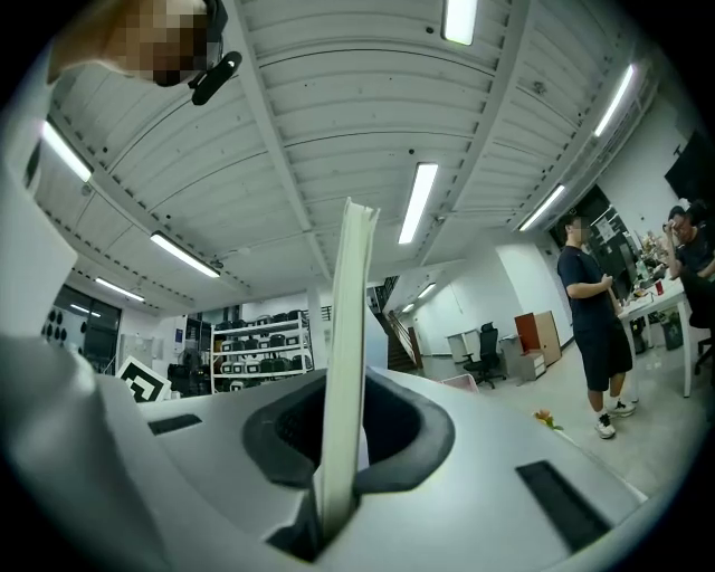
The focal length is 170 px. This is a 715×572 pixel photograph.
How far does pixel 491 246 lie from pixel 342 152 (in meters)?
3.150

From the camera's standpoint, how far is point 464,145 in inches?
53.61

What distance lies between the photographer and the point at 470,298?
3.517 m

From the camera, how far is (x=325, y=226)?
2.245 m

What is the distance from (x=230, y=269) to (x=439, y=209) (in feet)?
12.327

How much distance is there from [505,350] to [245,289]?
17.396 ft

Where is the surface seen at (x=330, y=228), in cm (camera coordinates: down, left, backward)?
(-75.3, 34.2, -222.0)

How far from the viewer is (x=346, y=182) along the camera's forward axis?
5.654 feet

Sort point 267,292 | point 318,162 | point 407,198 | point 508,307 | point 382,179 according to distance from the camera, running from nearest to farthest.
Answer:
1. point 318,162
2. point 382,179
3. point 407,198
4. point 508,307
5. point 267,292

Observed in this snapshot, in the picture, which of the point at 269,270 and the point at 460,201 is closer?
the point at 460,201

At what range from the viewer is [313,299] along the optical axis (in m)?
3.421

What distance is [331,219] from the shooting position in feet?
7.264

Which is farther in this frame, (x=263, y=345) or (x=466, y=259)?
(x=466, y=259)

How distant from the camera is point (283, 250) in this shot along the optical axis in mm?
2609

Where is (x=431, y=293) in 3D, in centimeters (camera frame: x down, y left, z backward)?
(31.6, -252.6, -527.7)

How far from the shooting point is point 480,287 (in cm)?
317.0

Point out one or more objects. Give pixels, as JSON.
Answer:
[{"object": "notebook", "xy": [346, 358]}]

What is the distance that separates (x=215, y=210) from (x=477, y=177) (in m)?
3.396
